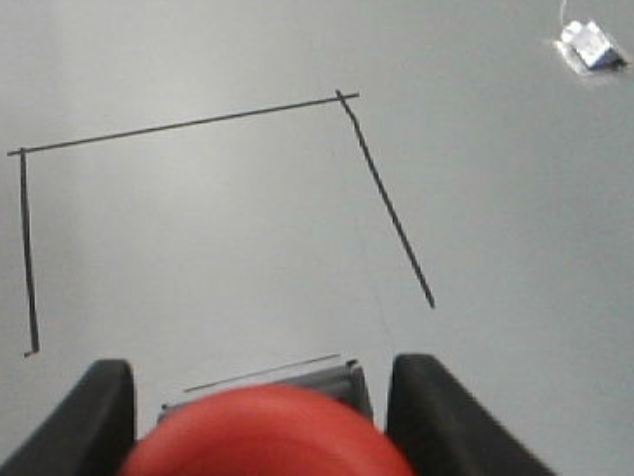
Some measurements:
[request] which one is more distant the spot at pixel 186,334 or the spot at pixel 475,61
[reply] spot at pixel 475,61
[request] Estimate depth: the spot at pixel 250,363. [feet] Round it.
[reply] 4
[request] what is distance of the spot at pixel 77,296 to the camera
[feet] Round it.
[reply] 4
